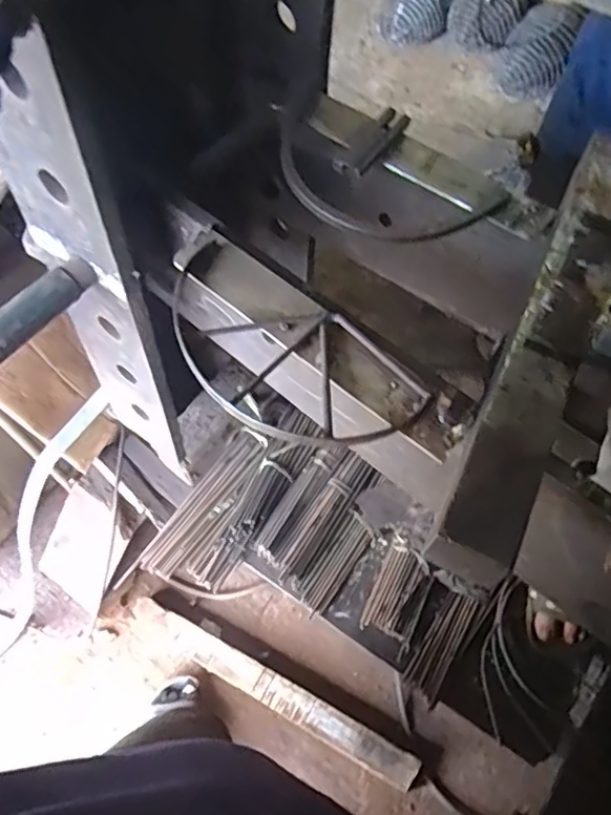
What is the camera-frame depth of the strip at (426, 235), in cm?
58.7
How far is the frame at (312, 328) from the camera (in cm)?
48.7
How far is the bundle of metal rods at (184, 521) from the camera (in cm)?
102.6
